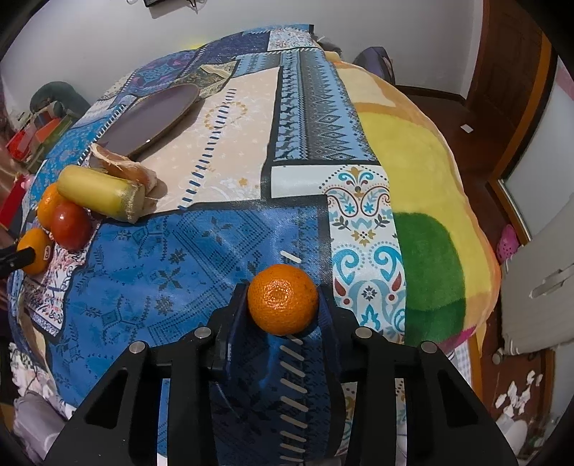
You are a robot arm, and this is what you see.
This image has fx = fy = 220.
Question: distance from the lone mandarin located at (283,299) to the plate located at (150,117)? (Unit: mm) Just the number.
Answer: 341

Question: Of the orange peel located at (121,165) and the plate located at (150,117), which lies nearer to the camera?
Answer: orange peel

Question: I need the actual distance from the orange peel located at (121,165) to the surface at (114,115), not the on-screen one. (Unit: mm) Just the number.
Answer: 322

Question: Depth of the surface at (450,351) from the viewer? (Unit: mm) Just the number.
Answer: 104

